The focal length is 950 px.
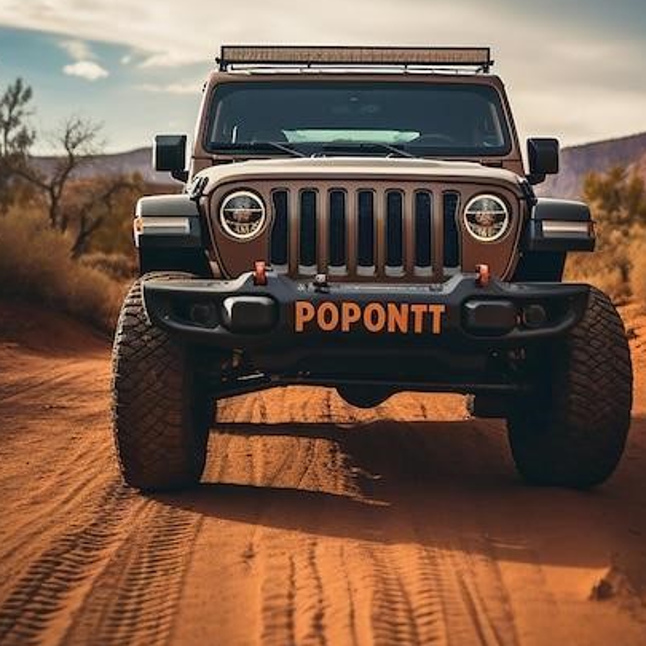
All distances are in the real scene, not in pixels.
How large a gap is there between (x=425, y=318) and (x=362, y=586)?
4.13ft

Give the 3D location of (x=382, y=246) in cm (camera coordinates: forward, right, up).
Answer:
(453, 28, 37)

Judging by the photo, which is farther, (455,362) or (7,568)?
(455,362)

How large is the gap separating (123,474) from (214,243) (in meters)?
1.22

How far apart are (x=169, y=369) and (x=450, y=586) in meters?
1.75

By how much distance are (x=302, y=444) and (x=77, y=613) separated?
340 cm

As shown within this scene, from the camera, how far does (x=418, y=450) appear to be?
253 inches

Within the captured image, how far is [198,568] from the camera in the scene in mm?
3725

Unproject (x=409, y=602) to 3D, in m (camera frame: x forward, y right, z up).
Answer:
(3.37, 0.30, -0.96)

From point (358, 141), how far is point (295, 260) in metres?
1.58

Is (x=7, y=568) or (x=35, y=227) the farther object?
(x=35, y=227)

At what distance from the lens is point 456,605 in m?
3.33

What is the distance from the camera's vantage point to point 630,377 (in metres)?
4.70

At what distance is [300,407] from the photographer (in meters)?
8.48

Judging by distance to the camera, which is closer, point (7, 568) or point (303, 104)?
point (7, 568)

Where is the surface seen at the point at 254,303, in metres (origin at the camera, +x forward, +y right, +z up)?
(4.26, -0.30, 0.09)

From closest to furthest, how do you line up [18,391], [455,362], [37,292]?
[455,362], [18,391], [37,292]

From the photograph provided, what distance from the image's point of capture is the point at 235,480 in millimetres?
5345

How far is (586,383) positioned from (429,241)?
39.8 inches

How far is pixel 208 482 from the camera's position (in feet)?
17.3

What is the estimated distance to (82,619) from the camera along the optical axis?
3241 mm

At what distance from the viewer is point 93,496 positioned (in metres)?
4.94

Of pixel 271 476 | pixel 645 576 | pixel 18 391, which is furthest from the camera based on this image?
pixel 18 391
